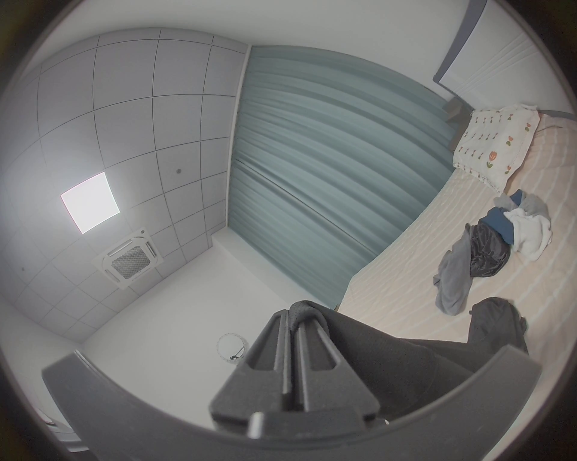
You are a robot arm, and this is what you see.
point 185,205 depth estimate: 7.1 ft
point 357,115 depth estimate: 3.8 ft
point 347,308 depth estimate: 4.0 ft
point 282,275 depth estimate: 9.9 ft
